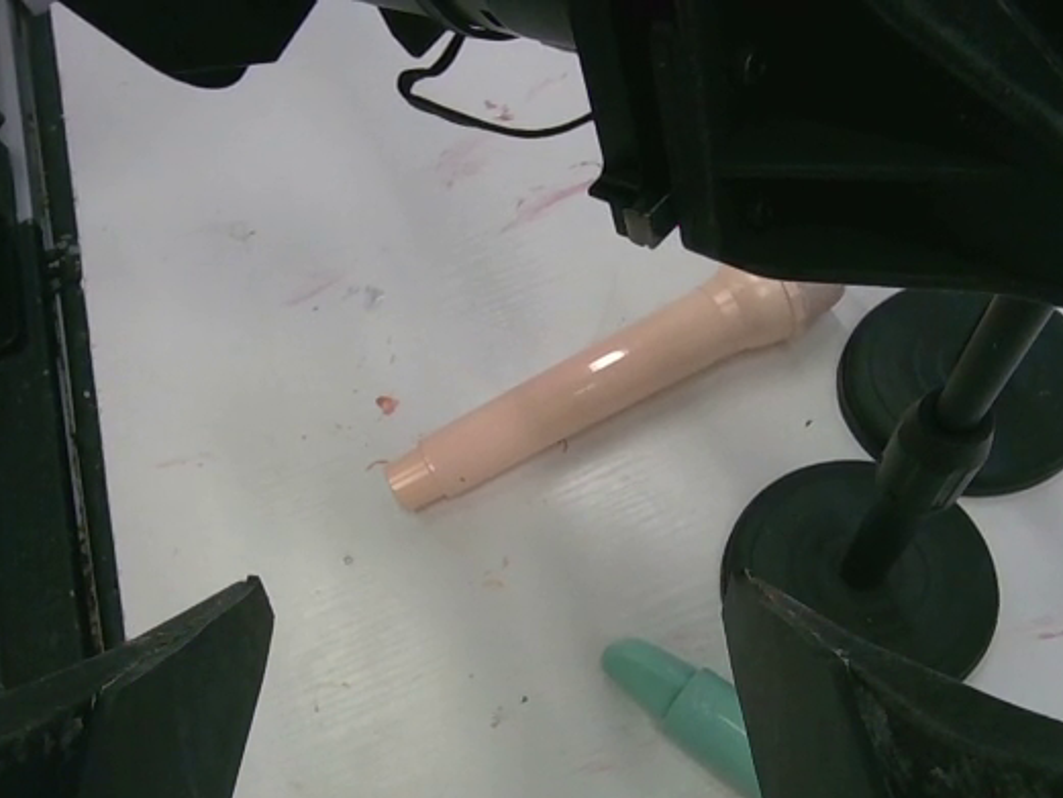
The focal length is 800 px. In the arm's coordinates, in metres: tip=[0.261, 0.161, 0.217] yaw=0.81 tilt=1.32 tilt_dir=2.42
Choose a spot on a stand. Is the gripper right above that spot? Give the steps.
Stand: at (904, 345)
Where the gripper would land: (584, 755)
Gap right in the picture ≈ 0.157 m
Gap up in the picture ≈ 0.174 m
Picture right, in the arm's axes = (cos(yaw), sin(yaw)) = (cos(0.81), sin(0.81)) = (0.689, 0.724)
Picture up, in the arm's axes = (-sin(yaw), cos(yaw)) = (-0.724, 0.689)
Move = gap right · picture right + gap up · picture up = 0.157 · (0.689, 0.724) + 0.174 · (-0.724, 0.689) = (-0.018, 0.234) m
Goal = tip + move = (0.261, 0.161) + (-0.018, 0.234) = (0.243, 0.395) m
Distance to move = √((-0.018)² + 0.234²) = 0.235 m
Lined up (within 0.02 m)? 0.235 ≥ 0.02, so no
